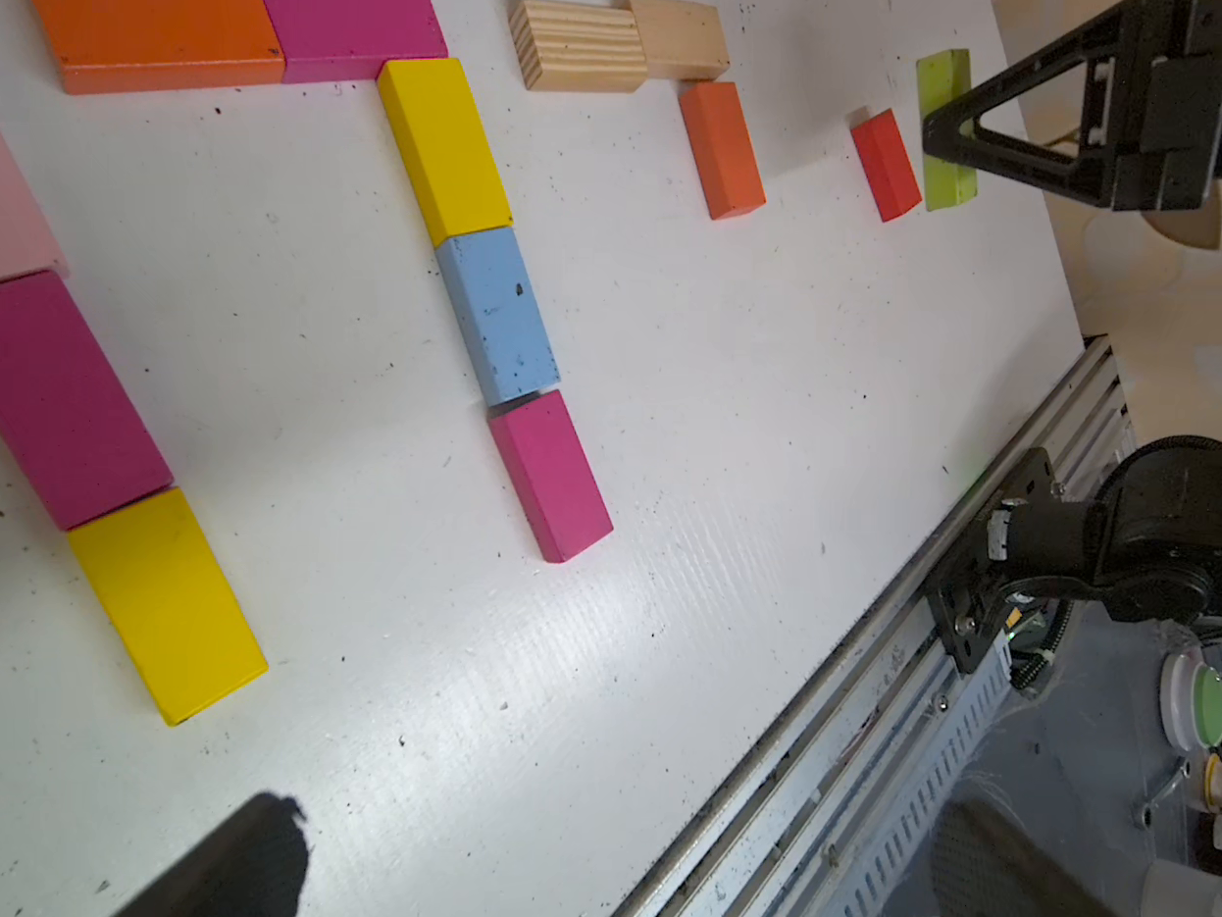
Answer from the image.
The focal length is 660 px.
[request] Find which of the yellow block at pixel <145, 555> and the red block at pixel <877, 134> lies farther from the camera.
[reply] the red block
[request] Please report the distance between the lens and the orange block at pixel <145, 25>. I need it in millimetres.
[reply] 193 mm
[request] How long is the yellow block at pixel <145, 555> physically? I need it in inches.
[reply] 2.2 in
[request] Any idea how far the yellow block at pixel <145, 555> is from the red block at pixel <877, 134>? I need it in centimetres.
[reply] 43.1 cm
